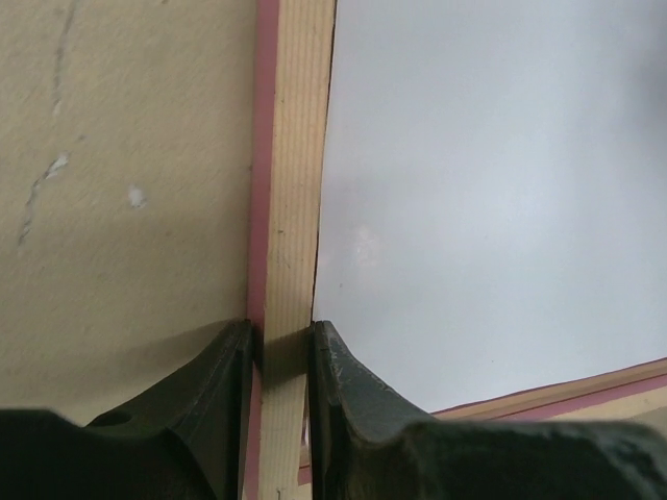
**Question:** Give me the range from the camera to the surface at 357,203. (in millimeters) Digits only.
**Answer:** 158

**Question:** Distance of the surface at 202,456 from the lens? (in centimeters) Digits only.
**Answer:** 7.0

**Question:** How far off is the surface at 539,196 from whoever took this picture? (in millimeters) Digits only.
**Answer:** 196

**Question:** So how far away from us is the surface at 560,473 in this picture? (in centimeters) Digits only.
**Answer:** 3.2

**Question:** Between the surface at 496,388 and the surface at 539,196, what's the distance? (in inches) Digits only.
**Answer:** 3.9

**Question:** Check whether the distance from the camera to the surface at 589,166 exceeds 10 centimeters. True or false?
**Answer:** True

